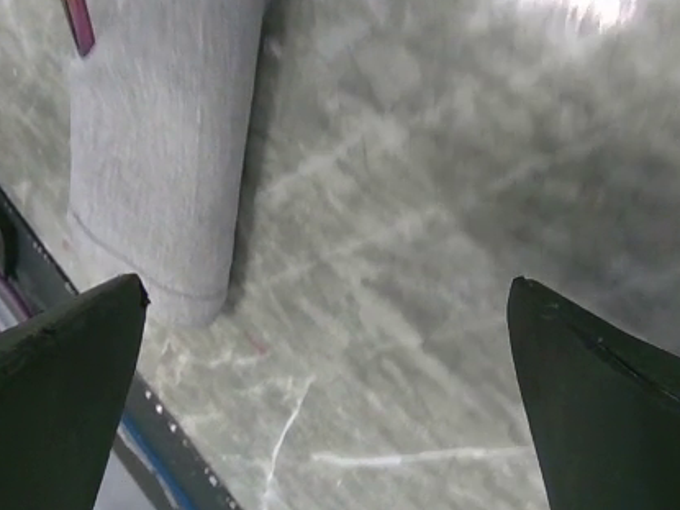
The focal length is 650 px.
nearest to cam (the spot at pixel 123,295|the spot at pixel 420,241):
The spot at pixel 123,295
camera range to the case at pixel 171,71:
19.5 centimetres
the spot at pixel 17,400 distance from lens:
9.6 centimetres
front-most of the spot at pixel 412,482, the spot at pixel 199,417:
The spot at pixel 412,482
